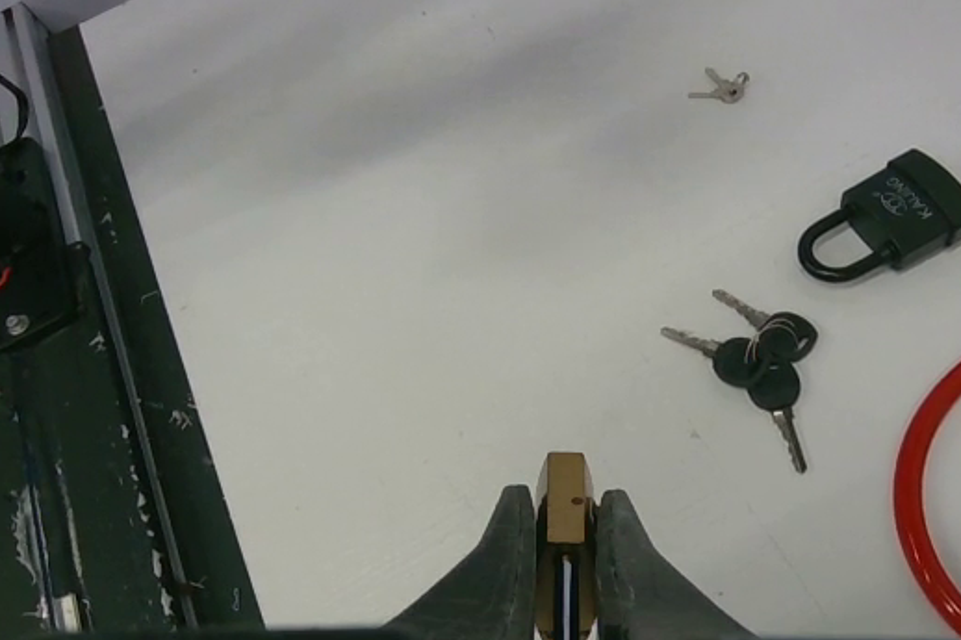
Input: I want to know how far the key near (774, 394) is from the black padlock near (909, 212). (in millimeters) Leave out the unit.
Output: 122
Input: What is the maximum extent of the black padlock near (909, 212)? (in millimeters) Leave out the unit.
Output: 87
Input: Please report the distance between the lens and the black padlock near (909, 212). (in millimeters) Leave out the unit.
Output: 378
